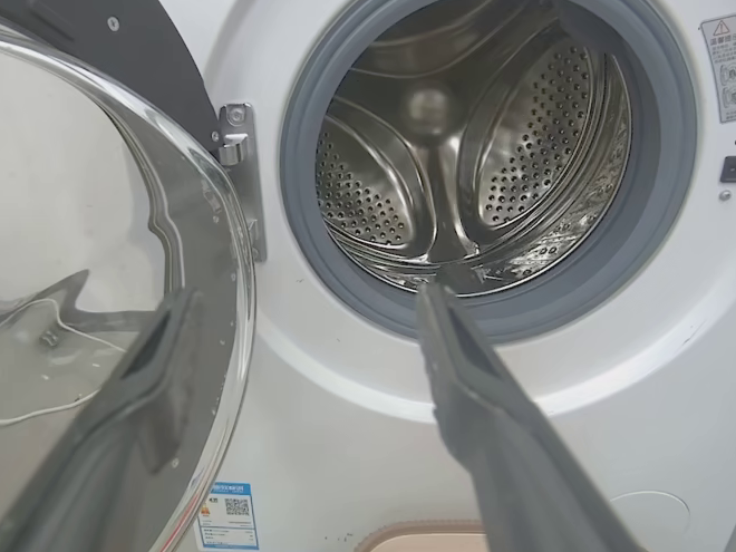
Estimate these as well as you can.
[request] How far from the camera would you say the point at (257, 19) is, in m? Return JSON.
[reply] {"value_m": 0.427}
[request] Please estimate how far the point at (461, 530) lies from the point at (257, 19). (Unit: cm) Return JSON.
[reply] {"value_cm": 51.1}
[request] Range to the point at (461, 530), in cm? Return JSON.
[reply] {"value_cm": 55.7}
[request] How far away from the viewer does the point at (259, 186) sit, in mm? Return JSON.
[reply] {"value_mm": 480}
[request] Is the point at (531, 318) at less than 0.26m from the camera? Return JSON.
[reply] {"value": false}
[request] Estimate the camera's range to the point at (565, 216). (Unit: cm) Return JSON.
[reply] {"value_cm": 53.3}
